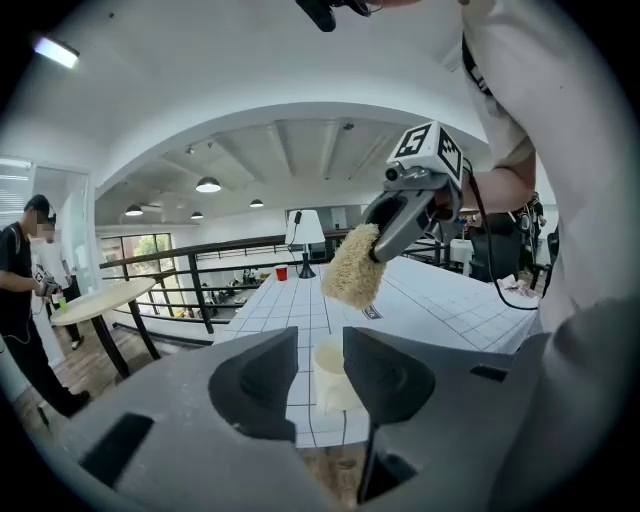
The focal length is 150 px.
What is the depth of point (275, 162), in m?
4.832
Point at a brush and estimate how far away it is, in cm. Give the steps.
Location: (352, 280)
Edge pixels: (343, 301), (376, 225)
Span in pixels = √((376 - 343)² + (301 - 225)²) = 83 px
Physical span ≈ 9.1 cm
Distance = focal length × physical span / span in pixels = 150 × 9.1 / 83 = 16.4 cm
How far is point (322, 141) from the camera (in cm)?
402.5
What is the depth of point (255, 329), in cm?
38.9
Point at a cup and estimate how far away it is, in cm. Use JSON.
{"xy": [281, 271], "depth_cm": 78.9}
